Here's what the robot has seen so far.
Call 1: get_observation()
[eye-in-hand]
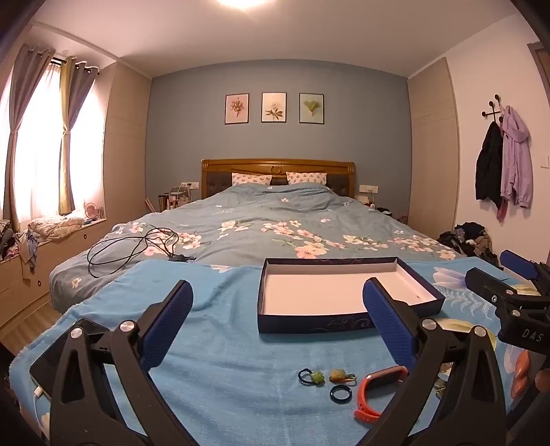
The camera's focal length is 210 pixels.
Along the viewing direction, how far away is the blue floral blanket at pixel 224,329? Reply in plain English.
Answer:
0.25 m.
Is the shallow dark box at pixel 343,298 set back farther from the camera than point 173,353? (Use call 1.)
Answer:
yes
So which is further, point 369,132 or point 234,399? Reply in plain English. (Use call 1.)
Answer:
point 369,132
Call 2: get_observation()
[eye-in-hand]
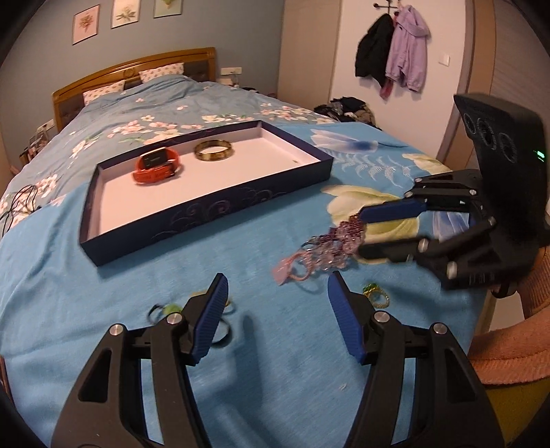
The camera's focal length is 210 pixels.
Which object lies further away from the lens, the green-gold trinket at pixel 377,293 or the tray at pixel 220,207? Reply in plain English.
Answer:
The farther one is the tray.
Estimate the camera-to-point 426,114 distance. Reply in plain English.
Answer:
Approximately 1.12 m.
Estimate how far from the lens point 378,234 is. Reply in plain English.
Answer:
Roughly 0.20 m from the viewpoint.
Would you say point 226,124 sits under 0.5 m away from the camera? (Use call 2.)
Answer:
no
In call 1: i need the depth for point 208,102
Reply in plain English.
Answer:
It's 2.29 m away.
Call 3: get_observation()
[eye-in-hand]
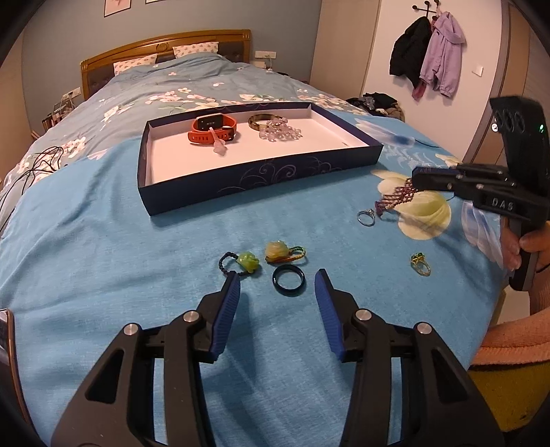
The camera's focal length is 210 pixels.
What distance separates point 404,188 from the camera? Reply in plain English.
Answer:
About 0.19 m from the camera.
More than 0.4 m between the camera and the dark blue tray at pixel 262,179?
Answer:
no
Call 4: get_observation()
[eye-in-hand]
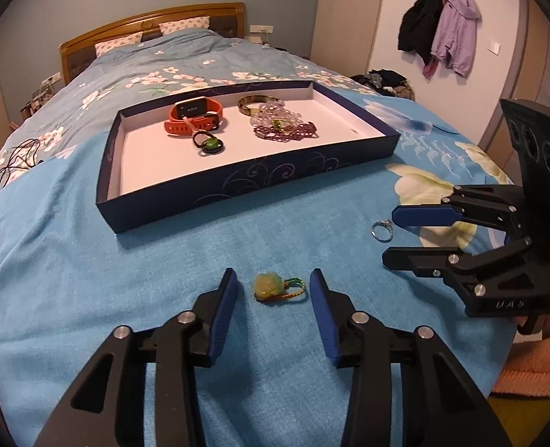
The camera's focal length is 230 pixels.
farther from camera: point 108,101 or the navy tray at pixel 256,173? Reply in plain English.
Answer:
Point 108,101 is further away.
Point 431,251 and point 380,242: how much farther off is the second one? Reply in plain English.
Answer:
0.04 m, approximately.
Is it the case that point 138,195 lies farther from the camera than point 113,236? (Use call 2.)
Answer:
yes
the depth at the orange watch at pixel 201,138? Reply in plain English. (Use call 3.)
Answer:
Approximately 0.25 m.
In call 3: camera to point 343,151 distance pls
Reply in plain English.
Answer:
About 0.23 m from the camera.
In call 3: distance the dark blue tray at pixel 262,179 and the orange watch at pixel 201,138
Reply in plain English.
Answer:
Looks like 0.12 m.
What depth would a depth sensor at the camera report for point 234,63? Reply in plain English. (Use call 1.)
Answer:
Roughly 2.16 m.
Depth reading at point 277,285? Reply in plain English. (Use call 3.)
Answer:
0.14 m, roughly.
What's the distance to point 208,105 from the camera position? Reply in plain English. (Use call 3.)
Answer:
0.54 m.
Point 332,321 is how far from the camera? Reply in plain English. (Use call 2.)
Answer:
Depth: 0.14 m.
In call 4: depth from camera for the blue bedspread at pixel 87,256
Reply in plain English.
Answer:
Around 0.12 m.
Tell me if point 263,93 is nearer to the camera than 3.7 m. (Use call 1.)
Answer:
yes
